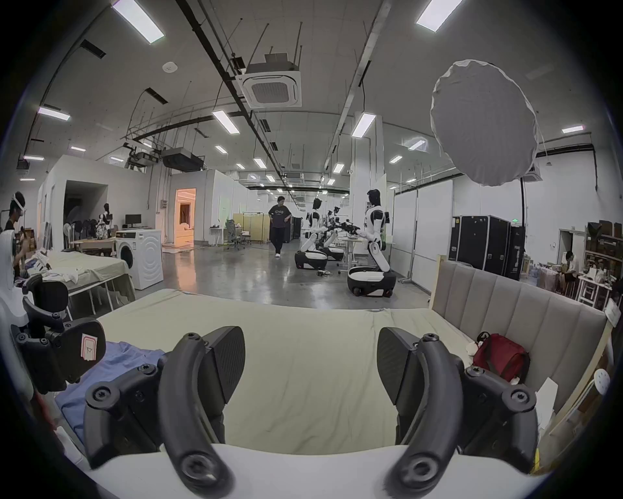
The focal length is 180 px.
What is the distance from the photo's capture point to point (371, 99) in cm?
419.9

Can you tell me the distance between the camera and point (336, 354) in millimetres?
661

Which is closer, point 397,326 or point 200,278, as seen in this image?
point 397,326

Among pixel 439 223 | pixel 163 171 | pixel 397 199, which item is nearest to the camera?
pixel 439 223

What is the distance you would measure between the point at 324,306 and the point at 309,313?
1.21 meters

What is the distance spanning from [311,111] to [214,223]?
550.5 centimetres

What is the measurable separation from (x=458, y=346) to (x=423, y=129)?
7.63 m

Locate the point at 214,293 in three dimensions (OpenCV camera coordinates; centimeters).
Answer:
(-136.8, 61.2, 231.3)

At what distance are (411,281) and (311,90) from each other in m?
5.70

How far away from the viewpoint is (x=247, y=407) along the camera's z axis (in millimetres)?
372

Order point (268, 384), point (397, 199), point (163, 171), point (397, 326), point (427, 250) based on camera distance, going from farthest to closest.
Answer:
point (163, 171), point (397, 199), point (427, 250), point (397, 326), point (268, 384)

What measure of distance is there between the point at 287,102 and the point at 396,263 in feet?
13.00

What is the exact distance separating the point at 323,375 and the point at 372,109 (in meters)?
6.86

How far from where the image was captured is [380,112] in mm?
4806

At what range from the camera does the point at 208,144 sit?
664.0cm

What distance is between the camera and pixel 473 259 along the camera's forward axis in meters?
2.94

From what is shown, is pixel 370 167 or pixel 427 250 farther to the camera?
pixel 370 167

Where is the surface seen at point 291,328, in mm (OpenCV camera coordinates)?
(-100, 388, 858)

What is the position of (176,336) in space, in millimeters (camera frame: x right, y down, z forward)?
(-610, 389, 623)

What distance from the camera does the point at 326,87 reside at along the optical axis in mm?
3906

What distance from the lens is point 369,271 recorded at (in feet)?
8.79

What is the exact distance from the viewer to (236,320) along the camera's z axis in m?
0.87
